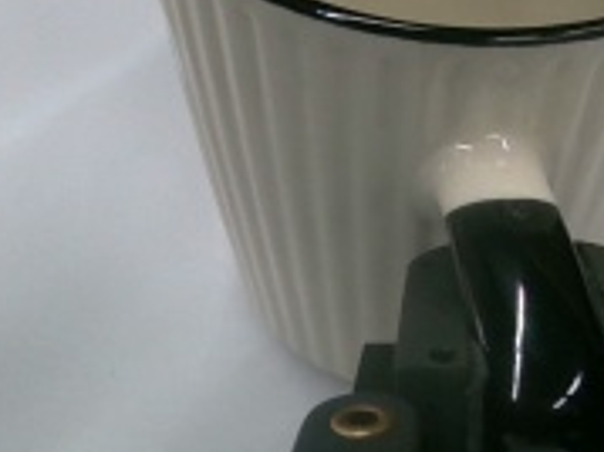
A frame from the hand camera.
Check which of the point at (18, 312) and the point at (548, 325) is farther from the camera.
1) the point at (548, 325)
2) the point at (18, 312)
2
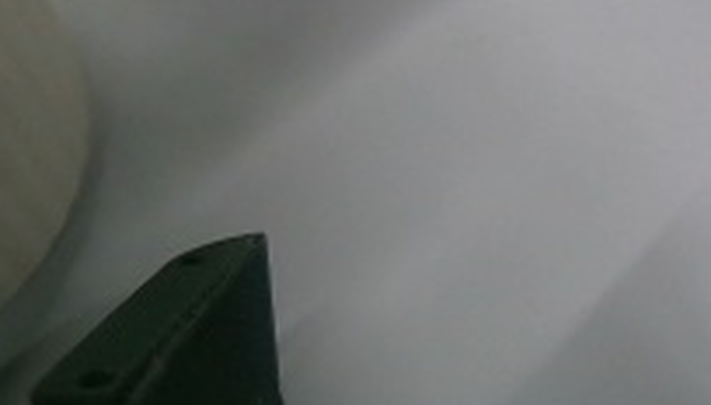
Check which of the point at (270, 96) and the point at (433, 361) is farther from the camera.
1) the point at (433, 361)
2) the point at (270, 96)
2
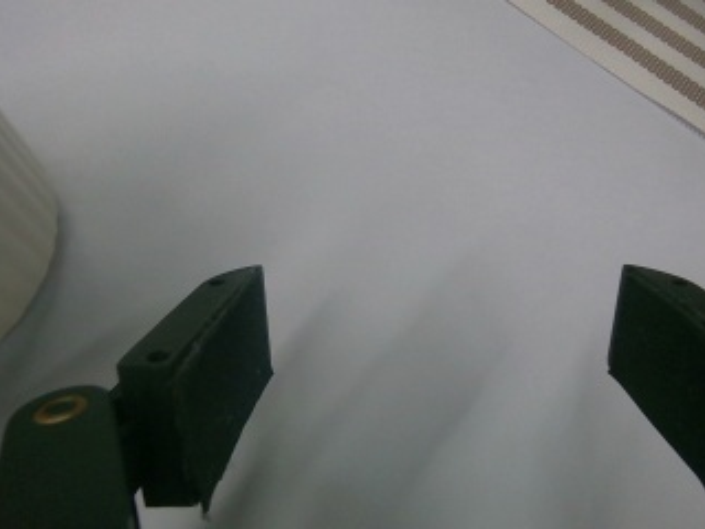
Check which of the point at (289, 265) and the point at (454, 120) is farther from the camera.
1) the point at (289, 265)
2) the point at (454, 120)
2
